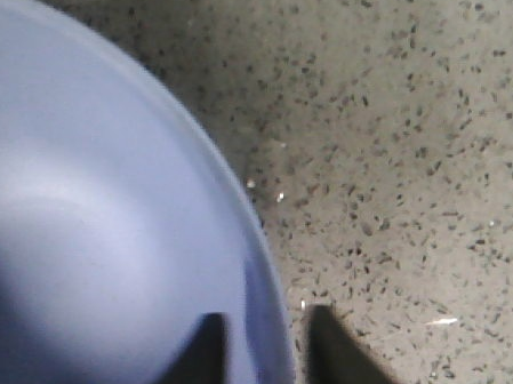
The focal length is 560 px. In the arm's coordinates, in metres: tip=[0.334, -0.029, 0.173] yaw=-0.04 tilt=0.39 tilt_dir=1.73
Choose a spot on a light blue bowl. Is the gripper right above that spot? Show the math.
Light blue bowl: pixel (75, 220)
Where the gripper would land: (272, 351)
Offset right in the image ≈ -0.057 m
Offset up in the image ≈ 0.029 m
Image right, in the arm's axes = (cos(yaw), sin(yaw)) = (cos(-0.04), sin(-0.04)) = (0.999, -0.040)
Image up, in the arm's axes = (-sin(yaw), cos(yaw)) = (0.040, 0.999)
Move = offset right * image right + offset up * image up = -0.057 * (0.999, -0.040) + 0.029 * (0.040, 0.999) = (-0.056, 0.031) m
Target = tip + move = (0.334, -0.029) + (-0.056, 0.031) = (0.278, 0.002) m
Distance to move = sqrt((-0.056)^2 + 0.031^2) = 0.064 m
Lined up (within 0.02 m)? 0.064 >= 0.02, so no
